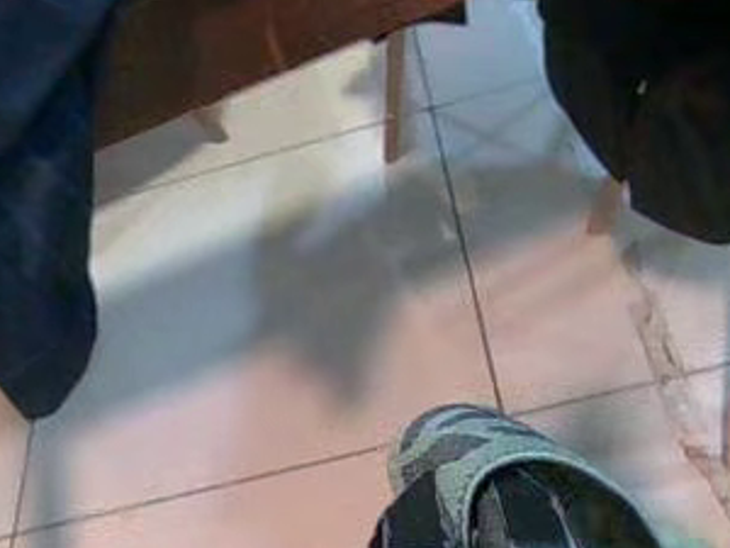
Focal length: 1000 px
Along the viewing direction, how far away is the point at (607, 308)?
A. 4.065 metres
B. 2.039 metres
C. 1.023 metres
C
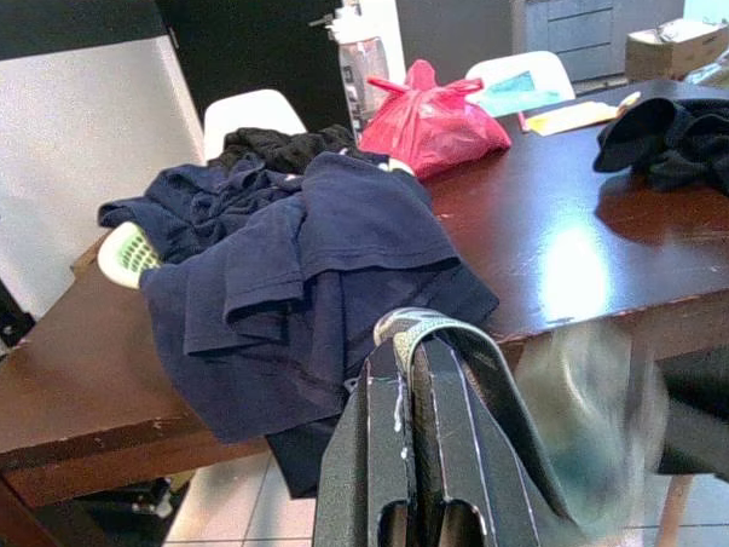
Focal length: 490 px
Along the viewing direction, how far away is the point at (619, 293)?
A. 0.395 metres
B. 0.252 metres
A
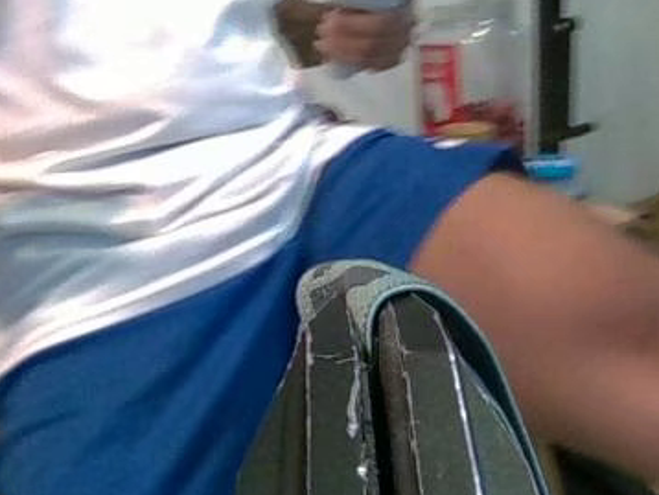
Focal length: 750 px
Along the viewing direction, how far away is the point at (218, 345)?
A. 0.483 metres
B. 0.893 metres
A
